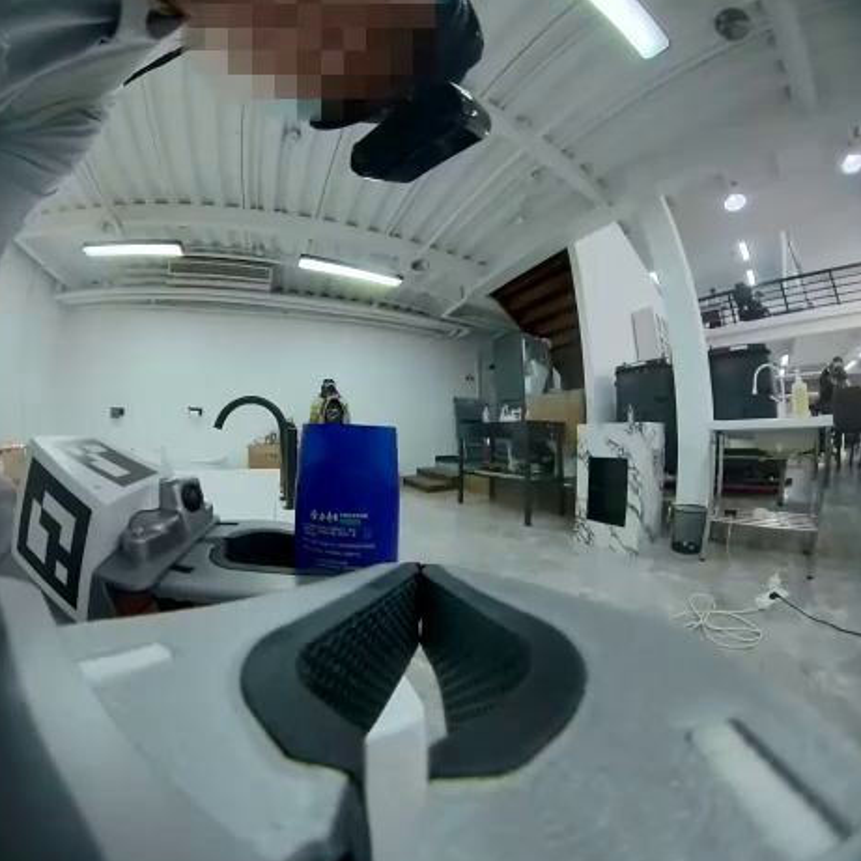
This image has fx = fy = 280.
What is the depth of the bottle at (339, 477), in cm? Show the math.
Real span ≈ 5.2 cm
Endpoints: (297, 477), (398, 477)
Span in the image = 398 - 297 = 101 px
Depth = focal length × real span / span in the image = 280 × 5.2 / 101 = 14.4 cm
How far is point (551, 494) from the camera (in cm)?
244.9
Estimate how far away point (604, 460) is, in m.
1.55
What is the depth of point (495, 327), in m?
4.41
